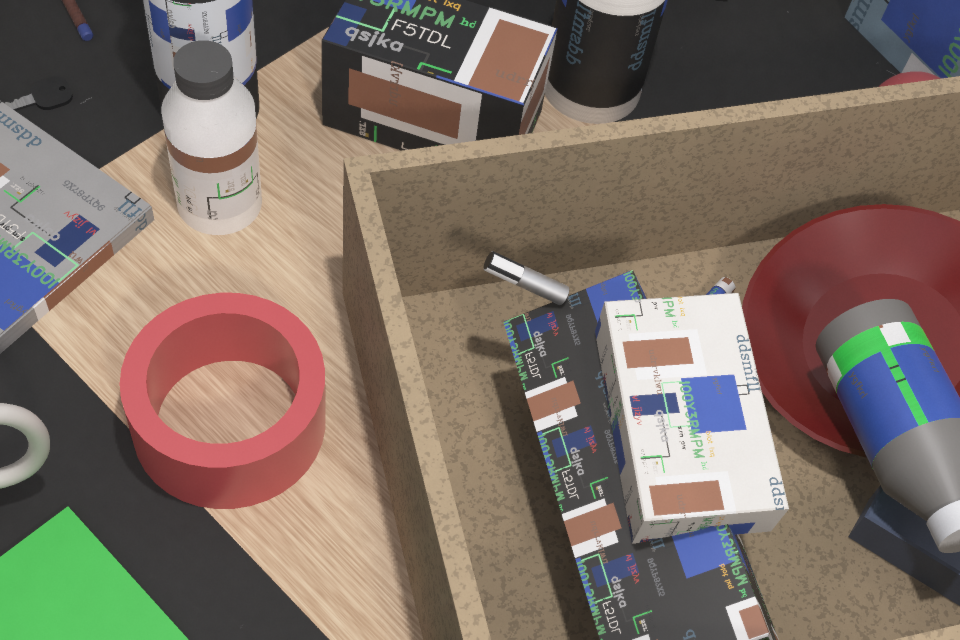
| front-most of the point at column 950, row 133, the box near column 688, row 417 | the box near column 688, row 417 |
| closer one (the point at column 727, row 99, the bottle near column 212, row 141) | the bottle near column 212, row 141 |
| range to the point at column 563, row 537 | 26.8 inches |
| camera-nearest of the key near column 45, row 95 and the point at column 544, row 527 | the point at column 544, row 527 |
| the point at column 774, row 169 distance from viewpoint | 29.0 inches |
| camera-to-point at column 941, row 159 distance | 30.4 inches |
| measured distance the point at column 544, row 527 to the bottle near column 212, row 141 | 10.6 inches |
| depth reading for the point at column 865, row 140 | 29.0 inches |
